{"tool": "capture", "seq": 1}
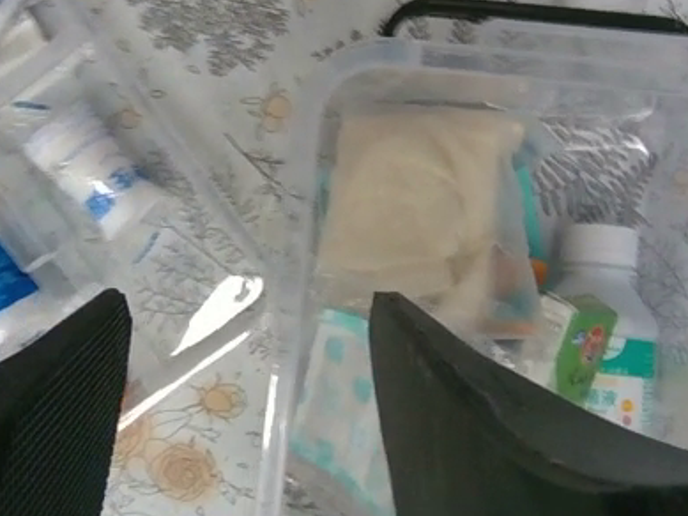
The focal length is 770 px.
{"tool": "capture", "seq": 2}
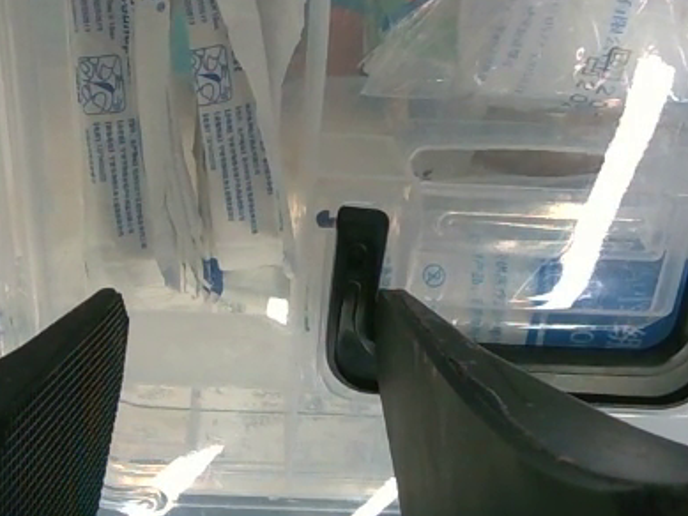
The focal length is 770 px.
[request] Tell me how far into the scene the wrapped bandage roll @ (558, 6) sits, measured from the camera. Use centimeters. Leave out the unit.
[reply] 13.1
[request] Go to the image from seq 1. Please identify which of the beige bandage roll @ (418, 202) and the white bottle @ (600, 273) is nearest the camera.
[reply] beige bandage roll
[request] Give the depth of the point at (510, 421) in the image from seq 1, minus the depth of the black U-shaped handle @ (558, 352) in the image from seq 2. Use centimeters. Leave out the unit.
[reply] -7.7
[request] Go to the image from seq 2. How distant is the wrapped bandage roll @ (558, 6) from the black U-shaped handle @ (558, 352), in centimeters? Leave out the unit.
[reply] 7.0
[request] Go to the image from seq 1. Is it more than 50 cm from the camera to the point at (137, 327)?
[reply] No
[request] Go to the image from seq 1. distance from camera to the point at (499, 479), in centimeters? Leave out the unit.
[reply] 7.2
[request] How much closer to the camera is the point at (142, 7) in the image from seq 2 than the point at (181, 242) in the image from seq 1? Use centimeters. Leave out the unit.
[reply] 20.7
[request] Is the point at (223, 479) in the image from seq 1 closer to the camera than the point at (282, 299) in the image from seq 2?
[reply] No
